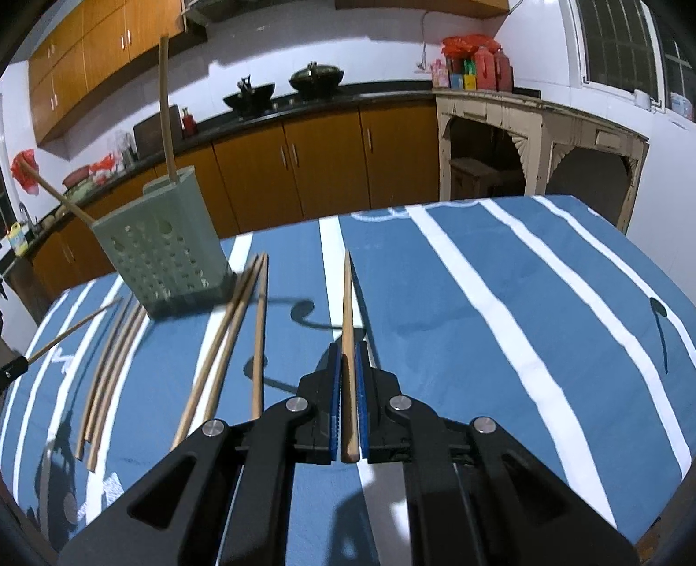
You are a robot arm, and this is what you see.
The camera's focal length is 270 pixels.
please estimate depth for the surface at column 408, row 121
Somewhere near 46.9 inches.
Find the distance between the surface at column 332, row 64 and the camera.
The camera is 53.8 inches from the surface at column 332, row 64.
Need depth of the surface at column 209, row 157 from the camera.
That's 45.7 inches.
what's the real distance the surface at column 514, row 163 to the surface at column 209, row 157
Around 60.9 inches, point to point.
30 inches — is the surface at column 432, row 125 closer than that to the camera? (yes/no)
no
